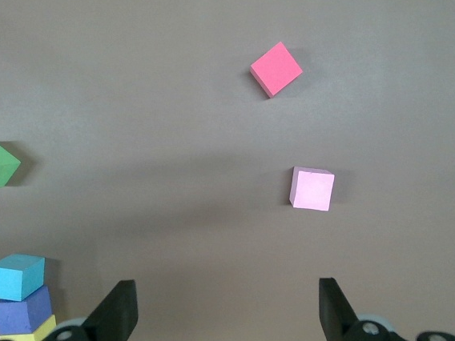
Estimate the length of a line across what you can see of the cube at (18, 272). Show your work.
Real span ≈ 8.9 cm
Edge pixels: (18, 254), (18, 300)
Span in the image = 300 - 254 = 46 px
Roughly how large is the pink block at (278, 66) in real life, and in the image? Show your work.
Real span ≈ 6.4 cm
Edge pixels: (259, 82), (291, 56)
Span in the image = √((291 - 259)² + (82 - 56)²) = 41 px
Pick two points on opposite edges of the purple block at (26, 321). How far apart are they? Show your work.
Real span ≈ 6.1 cm
Edge pixels: (20, 302), (30, 333)
Span in the image = √((30 - 20)² + (333 - 302)²) = 33 px
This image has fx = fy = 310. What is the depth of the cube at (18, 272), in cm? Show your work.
Distance from the camera = focal length × real span / span in the image = 310 × 8.9 / 46 = 60.0 cm
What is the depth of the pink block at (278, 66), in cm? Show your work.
Distance from the camera = focal length × real span / span in the image = 310 × 6.4 / 41 = 48.4 cm
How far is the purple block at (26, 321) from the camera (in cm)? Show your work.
Distance from the camera = focal length × real span / span in the image = 310 × 6.1 / 33 = 57.3 cm
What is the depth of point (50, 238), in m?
0.60
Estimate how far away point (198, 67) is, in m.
0.55
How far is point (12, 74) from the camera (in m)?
0.55
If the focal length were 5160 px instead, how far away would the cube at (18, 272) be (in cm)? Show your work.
Distance from the camera = focal length × real span / span in the image = 5160 × 8.9 / 46 = 998.3 cm
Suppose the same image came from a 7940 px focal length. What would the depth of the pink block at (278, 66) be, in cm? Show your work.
Distance from the camera = focal length × real span / span in the image = 7940 × 6.4 / 41 = 1239.4 cm
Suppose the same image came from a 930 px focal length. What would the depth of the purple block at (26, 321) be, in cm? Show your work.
Distance from the camera = focal length × real span / span in the image = 930 × 6.1 / 33 = 171.9 cm
